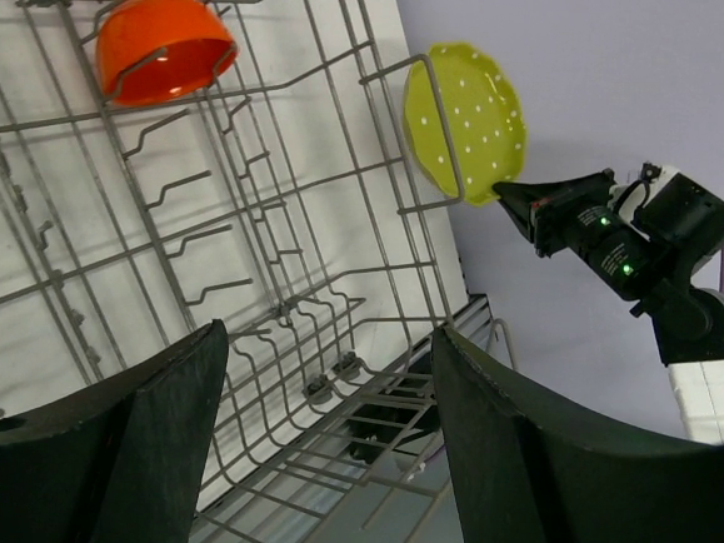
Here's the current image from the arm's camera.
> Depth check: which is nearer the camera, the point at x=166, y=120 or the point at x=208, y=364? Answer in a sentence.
It looks like the point at x=208, y=364 is nearer.
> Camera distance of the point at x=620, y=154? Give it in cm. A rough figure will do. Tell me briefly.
Approximately 68 cm.
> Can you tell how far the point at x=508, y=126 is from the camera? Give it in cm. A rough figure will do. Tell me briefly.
Estimated at 64 cm.
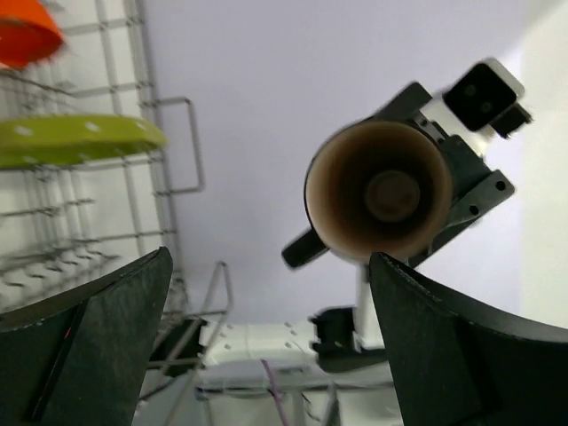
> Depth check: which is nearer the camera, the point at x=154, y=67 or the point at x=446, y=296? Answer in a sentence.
It looks like the point at x=446, y=296 is nearer.
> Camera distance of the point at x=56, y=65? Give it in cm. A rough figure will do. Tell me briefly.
Approximately 49 cm.
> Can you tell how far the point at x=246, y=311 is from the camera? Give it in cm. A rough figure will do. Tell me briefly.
Estimated at 91 cm.
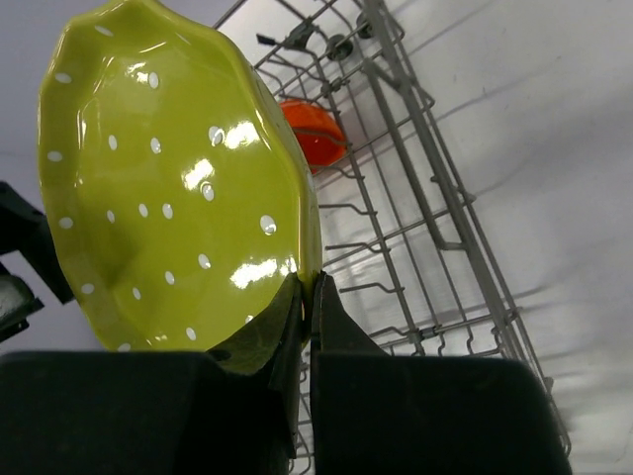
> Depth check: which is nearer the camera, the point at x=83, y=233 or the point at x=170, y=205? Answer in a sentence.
It looks like the point at x=170, y=205 is nearer.
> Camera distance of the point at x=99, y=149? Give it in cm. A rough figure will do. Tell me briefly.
Approximately 21 cm.
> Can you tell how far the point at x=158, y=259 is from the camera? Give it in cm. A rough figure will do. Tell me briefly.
Estimated at 21 cm.
